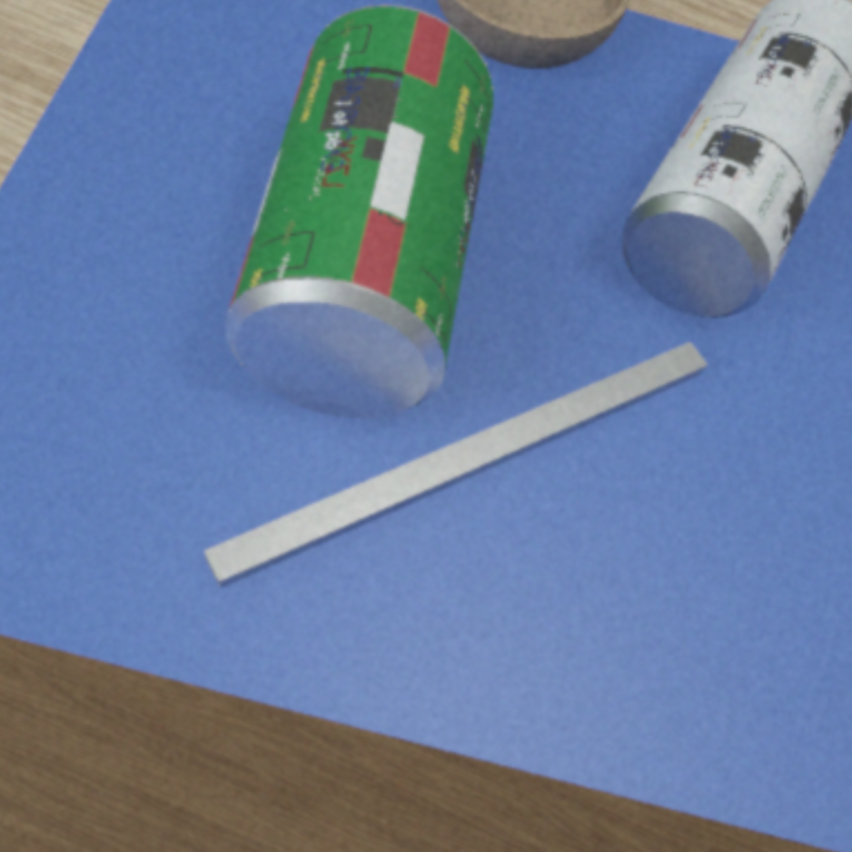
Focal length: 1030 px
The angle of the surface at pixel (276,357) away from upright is 0 degrees.
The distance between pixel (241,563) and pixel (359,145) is 0.127 metres.
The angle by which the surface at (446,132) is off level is 36 degrees.
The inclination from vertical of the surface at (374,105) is 84 degrees.
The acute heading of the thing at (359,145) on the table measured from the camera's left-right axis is 81 degrees.
